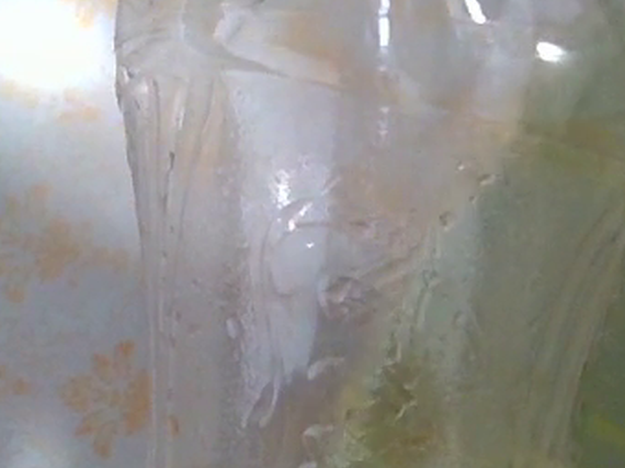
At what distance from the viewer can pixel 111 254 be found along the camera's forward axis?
37.8 centimetres

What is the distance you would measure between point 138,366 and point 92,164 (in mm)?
109

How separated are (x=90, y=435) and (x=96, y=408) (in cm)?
1.4

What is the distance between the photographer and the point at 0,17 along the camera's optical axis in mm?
356

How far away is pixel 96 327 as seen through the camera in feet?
1.224

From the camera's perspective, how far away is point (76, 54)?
1.223 feet

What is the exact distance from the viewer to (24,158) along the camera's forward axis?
1.180ft

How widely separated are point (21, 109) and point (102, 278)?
0.305 ft

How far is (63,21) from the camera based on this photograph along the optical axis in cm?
37.0

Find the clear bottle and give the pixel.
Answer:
[366, 267]

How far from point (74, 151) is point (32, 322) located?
89 mm

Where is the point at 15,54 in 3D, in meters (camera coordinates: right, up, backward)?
(-0.146, 0.089, -0.359)

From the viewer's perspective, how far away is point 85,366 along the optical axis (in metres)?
0.370

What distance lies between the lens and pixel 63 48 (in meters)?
0.370

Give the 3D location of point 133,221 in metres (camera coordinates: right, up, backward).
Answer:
(-0.095, 0.007, -0.384)
